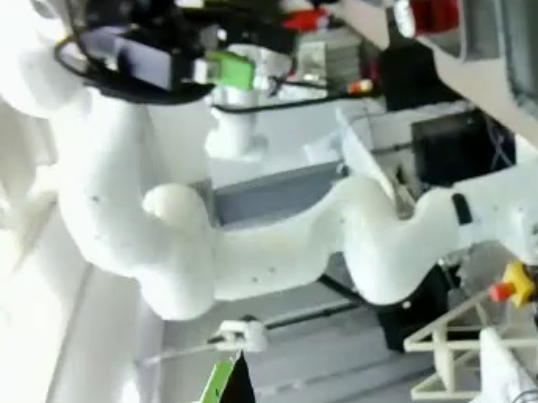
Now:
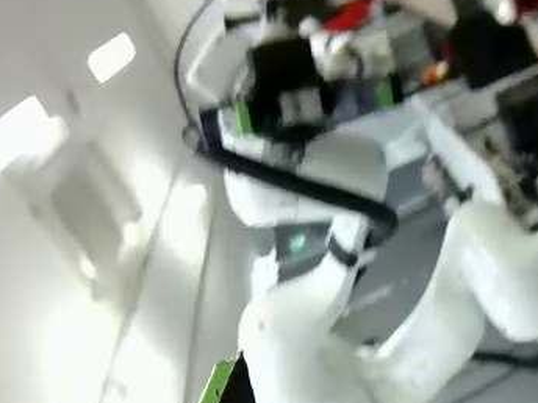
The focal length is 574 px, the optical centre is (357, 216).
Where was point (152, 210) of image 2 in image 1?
[68, 162]
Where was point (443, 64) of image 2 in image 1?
[368, 81]
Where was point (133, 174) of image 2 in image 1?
[56, 121]
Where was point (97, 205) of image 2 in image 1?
[20, 144]
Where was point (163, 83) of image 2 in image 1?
hidden
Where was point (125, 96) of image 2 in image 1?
hidden
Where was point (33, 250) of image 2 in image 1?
out of view
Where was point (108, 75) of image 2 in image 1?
hidden
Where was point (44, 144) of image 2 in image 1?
out of view
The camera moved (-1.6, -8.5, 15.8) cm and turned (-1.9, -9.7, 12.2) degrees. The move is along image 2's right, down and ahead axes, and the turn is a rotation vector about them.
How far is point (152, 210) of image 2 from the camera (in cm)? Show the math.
Same point in image 1: (68, 162)
Lens distortion: too large to triangulate
Depth: about 359.8 cm
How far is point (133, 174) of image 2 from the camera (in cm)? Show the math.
Same point in image 1: (56, 121)
Lens distortion: too large to triangulate
Depth: about 357.0 cm
